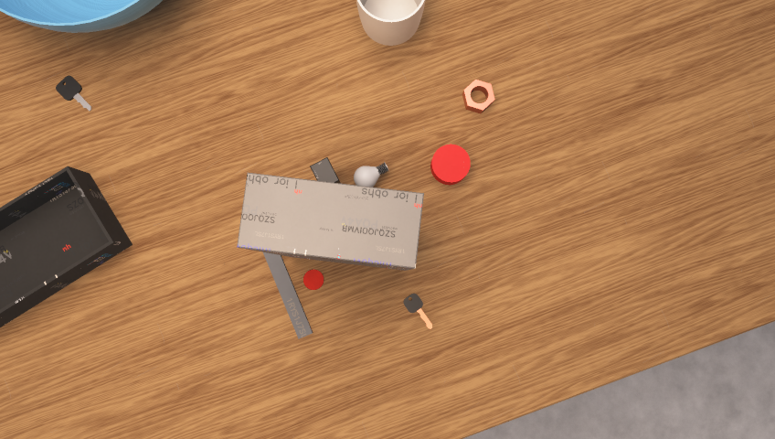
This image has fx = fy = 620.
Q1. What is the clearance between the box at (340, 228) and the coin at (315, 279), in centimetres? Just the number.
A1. 1.1

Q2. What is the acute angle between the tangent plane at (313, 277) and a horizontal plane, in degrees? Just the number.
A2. 0

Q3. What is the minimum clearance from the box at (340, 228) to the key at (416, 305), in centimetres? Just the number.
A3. 2.7

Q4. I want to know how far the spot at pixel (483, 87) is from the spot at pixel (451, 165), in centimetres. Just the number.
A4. 10.0

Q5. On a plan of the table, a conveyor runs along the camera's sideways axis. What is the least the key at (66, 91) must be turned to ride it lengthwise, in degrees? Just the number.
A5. 45

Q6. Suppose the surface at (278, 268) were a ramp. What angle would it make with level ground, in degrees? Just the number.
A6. 0

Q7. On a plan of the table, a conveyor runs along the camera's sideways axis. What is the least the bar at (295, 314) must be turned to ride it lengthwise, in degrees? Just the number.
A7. 67

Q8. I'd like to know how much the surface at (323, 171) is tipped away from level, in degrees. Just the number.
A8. 0

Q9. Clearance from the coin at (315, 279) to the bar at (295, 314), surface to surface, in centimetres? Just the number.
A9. 1.2

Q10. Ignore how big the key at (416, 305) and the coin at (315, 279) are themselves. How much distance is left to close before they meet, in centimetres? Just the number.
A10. 9.3

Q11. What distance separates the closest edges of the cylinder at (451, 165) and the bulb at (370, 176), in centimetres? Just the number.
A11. 4.8

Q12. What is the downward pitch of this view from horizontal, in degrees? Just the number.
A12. 85

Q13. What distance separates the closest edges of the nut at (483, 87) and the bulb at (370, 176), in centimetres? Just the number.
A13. 11.5

